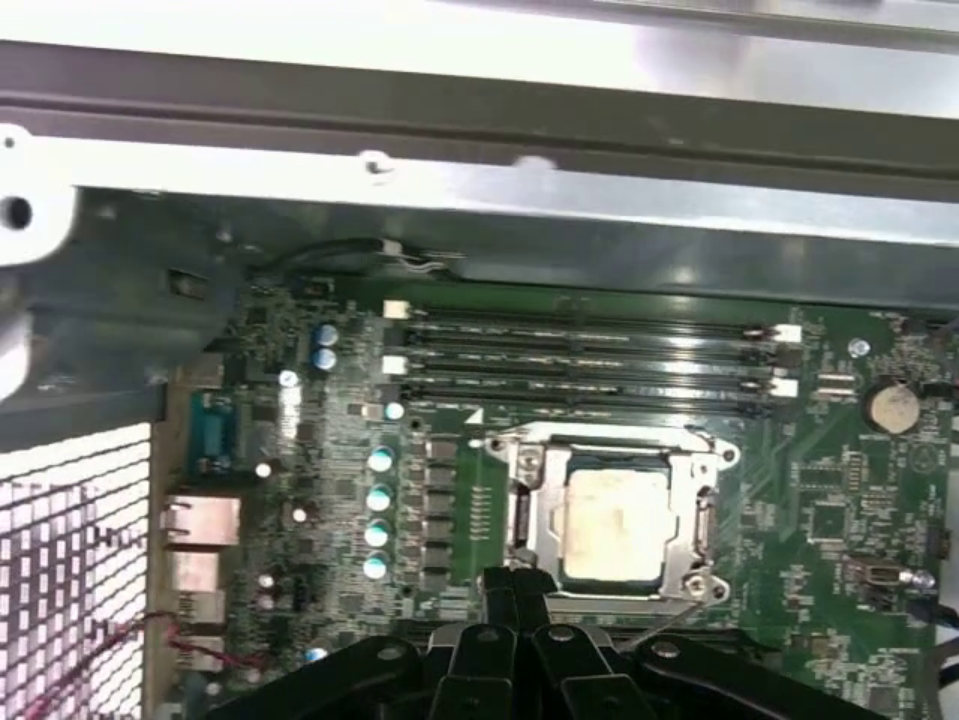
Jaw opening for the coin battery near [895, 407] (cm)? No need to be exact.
Approx. 2 centimetres.
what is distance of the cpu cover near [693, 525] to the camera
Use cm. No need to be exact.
Approx. 23 centimetres.
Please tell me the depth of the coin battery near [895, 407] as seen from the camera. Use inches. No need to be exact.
Approx. 9 inches.
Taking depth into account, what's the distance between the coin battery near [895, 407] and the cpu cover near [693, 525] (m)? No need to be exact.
Approx. 0.10 metres.
